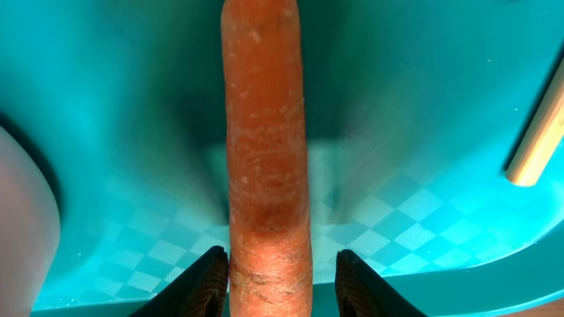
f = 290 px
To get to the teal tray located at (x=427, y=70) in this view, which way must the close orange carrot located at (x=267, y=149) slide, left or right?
right
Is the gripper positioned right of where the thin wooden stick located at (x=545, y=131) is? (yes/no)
no
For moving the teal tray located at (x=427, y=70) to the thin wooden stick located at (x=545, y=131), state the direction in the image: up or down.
down
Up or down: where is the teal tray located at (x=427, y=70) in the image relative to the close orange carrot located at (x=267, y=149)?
up
